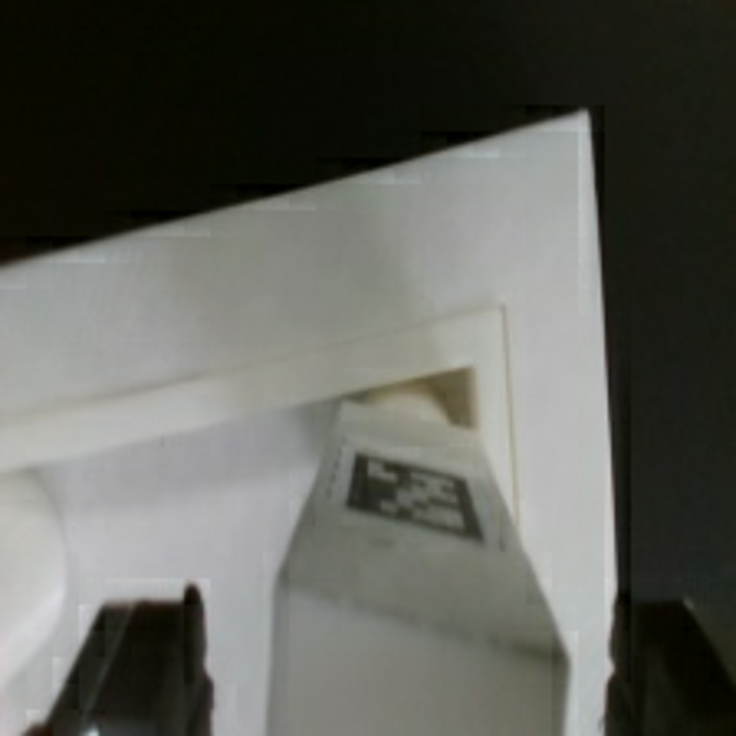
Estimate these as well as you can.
The estimated depth of the spot at pixel (116,57) from the camera is 141 millimeters.
Of the white leg at (412,527) and the large white panel at (198,363), the one farther from the camera is the large white panel.
From the look of it, the spot at pixel (668,382) is 140 millimeters from the camera.
